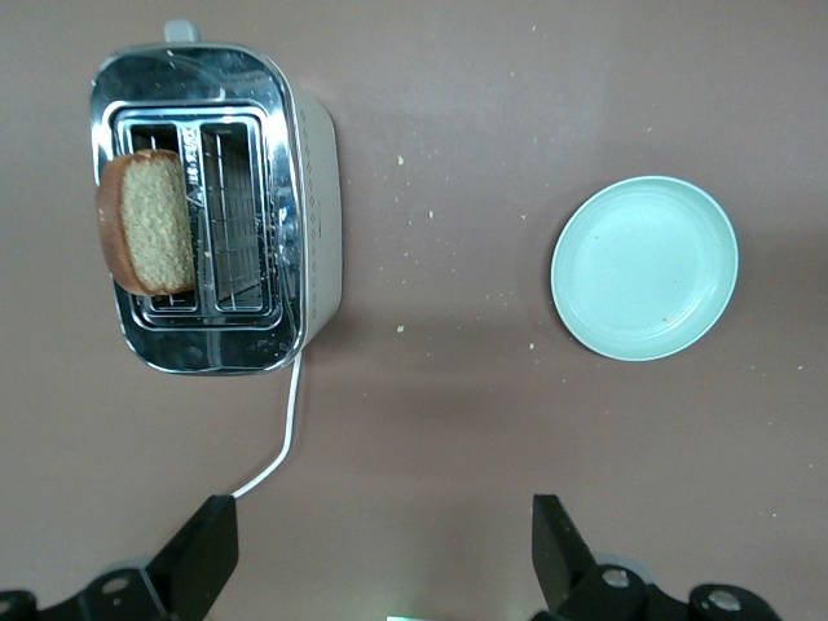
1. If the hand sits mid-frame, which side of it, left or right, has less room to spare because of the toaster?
left
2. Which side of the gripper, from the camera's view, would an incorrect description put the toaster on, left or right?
right
